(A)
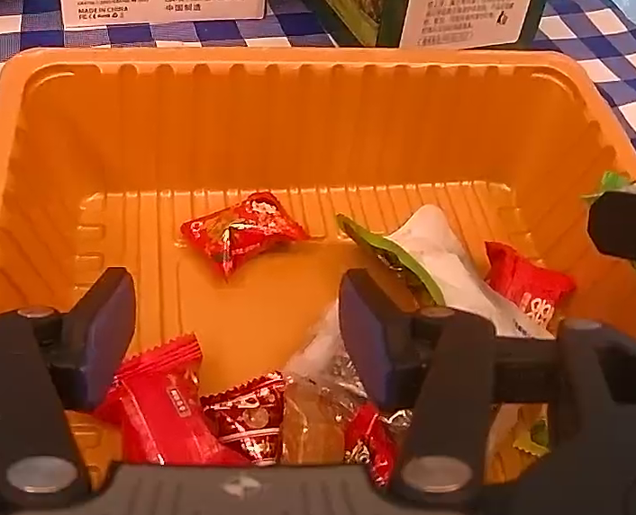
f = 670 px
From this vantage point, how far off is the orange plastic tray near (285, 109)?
approx. 0.289m

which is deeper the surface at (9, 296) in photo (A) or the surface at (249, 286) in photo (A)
the surface at (249, 286) in photo (A)

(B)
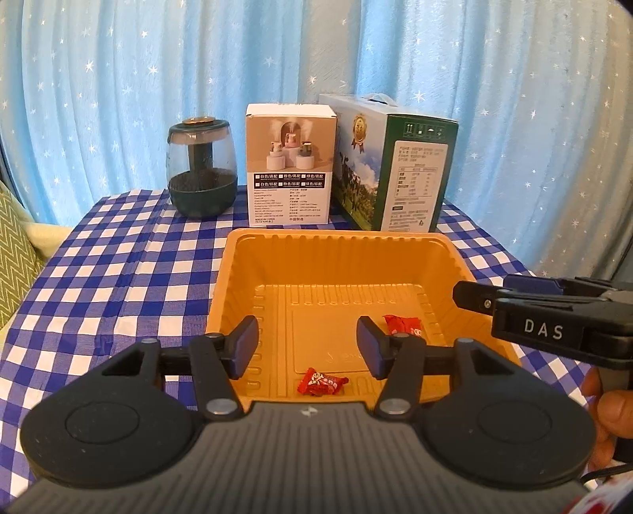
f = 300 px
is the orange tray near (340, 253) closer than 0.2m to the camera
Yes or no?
no

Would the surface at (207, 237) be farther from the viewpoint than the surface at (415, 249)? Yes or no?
yes

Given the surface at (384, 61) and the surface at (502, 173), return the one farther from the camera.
the surface at (502, 173)

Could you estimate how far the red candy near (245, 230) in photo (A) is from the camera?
approx. 0.281m

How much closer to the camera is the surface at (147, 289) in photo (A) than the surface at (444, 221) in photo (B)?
0.254m

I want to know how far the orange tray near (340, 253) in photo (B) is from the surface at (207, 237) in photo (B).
approx. 0.219m

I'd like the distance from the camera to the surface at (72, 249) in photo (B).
approx. 0.386m

